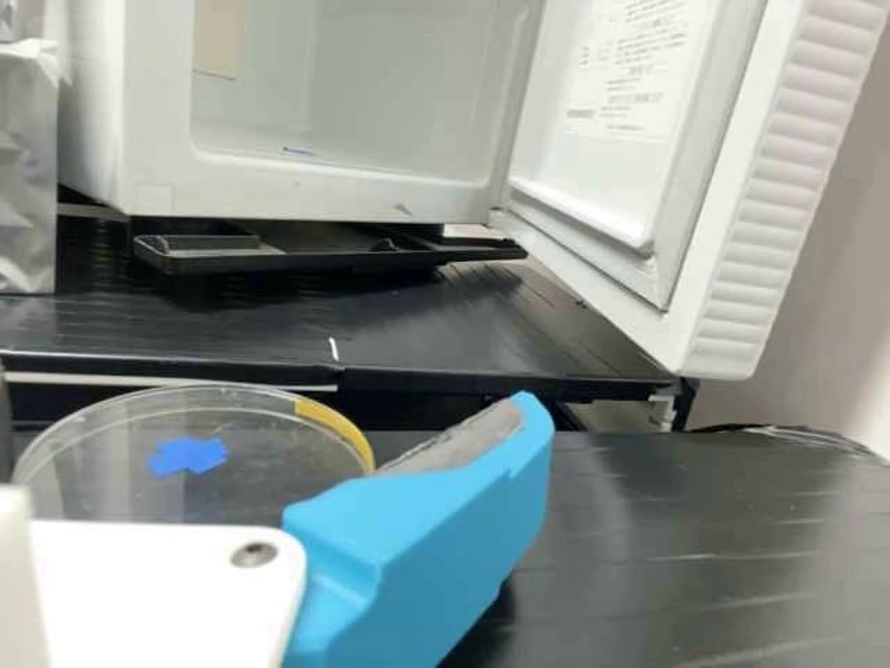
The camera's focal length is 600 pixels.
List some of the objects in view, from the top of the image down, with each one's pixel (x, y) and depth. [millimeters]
white mini fridge: [669, 162]; 254 mm
black plastic tray: [270, 245]; 399 mm

